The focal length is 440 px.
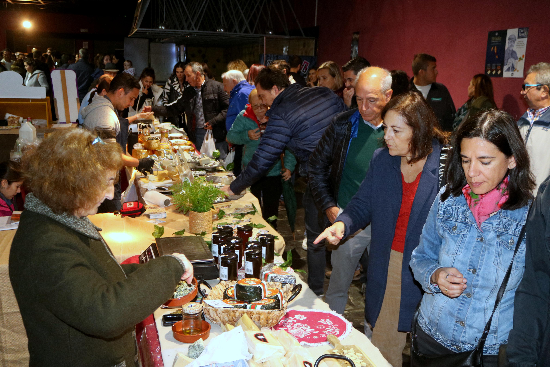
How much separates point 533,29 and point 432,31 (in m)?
1.67

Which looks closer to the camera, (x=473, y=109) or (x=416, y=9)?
(x=473, y=109)

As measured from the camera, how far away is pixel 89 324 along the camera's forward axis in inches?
43.8

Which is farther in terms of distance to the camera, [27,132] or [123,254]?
[27,132]

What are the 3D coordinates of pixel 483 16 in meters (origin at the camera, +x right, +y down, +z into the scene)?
(2.31, -1.85, 4.83)

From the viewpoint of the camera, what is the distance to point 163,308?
66.9 inches

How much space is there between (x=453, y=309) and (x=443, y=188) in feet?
1.37

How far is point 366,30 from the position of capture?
7410mm

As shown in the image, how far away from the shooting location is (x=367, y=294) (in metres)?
2.16

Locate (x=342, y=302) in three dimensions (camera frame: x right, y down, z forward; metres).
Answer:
(0.40, 0.70, 2.58)

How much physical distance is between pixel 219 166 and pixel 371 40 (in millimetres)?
4454

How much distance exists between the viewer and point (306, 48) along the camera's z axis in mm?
9523

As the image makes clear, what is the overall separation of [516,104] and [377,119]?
2839mm

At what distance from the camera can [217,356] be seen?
1.25 metres

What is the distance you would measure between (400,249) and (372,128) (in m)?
0.75

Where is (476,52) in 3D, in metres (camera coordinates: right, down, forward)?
(2.31, -1.50, 5.00)

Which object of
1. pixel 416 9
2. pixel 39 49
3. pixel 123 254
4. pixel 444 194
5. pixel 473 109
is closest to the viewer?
pixel 444 194

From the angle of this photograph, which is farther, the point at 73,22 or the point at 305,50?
the point at 73,22

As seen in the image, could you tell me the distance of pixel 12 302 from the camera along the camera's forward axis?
6.93 ft

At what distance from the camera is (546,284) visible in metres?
1.22

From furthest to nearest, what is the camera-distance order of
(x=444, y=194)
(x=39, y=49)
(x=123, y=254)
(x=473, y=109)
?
(x=39, y=49), (x=473, y=109), (x=123, y=254), (x=444, y=194)

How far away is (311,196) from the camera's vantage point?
3.05 m

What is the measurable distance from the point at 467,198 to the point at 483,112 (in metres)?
0.29
